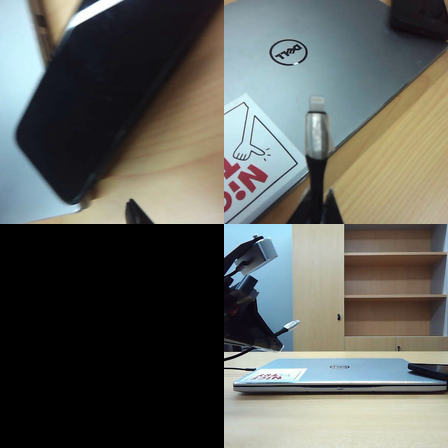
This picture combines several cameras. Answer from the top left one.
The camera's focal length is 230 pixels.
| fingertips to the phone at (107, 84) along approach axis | 7 centimeters |
